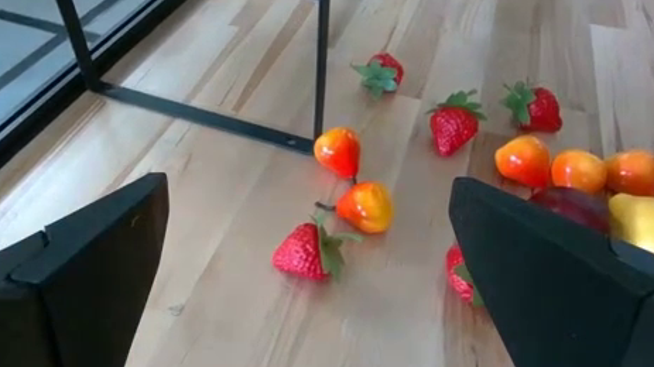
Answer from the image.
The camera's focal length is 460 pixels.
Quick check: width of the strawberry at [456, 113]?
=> Approximately 0.041 meters.
